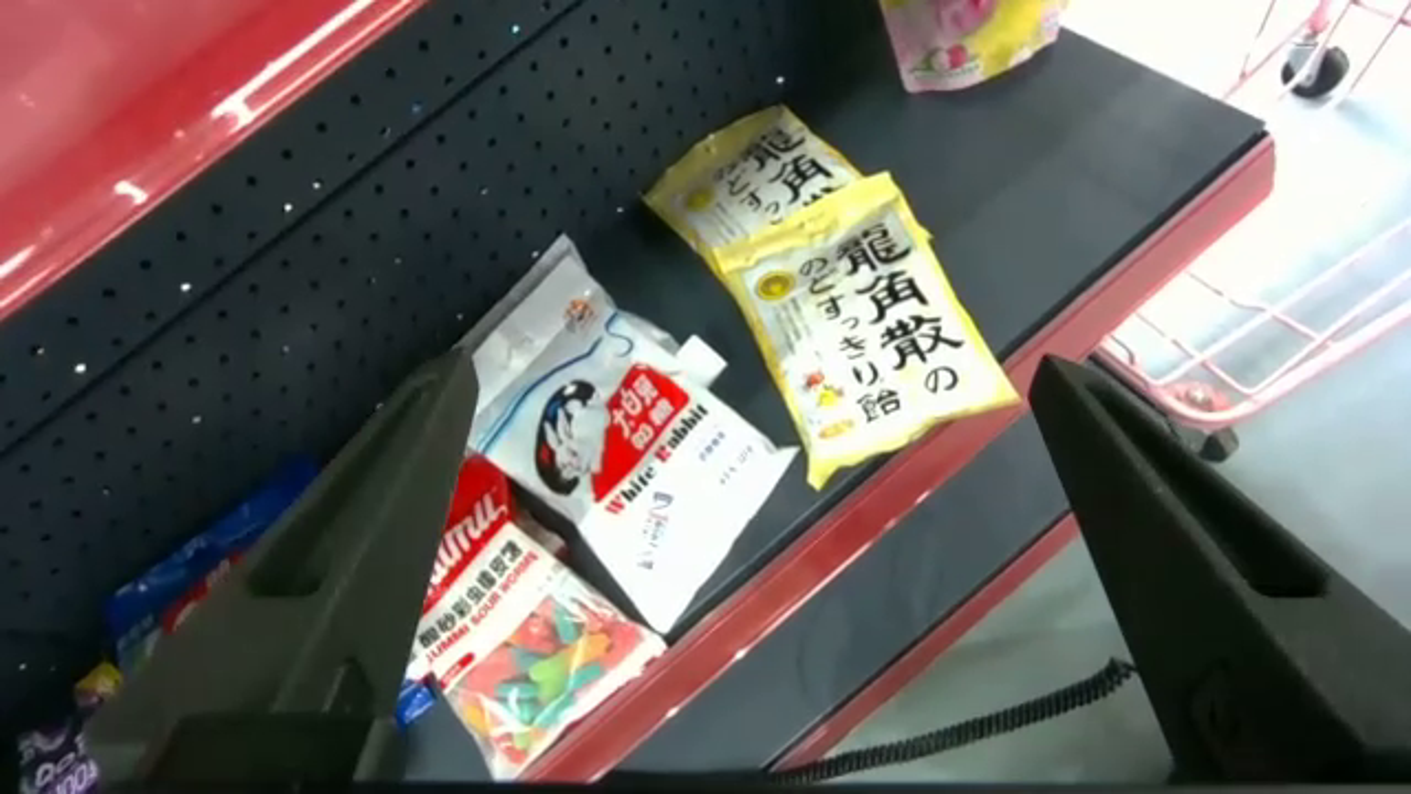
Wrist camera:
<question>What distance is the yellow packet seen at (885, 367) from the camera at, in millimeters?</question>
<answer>~444 millimeters</answer>
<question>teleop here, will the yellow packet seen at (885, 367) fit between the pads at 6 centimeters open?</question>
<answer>no</answer>
